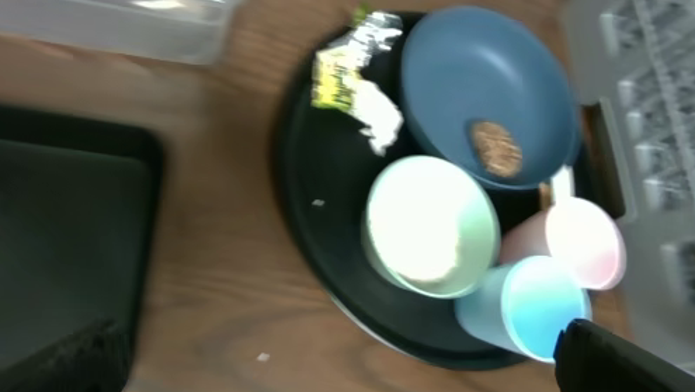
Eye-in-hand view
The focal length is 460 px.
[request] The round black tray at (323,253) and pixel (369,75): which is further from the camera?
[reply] pixel (369,75)
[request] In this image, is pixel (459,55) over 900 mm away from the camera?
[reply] no
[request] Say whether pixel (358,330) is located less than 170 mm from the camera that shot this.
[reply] no
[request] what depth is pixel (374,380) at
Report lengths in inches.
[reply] approximately 14.5 in
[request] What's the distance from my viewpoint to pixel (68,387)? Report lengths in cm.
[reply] approximately 7.4 cm
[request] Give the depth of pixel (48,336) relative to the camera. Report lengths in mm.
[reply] approximately 299 mm
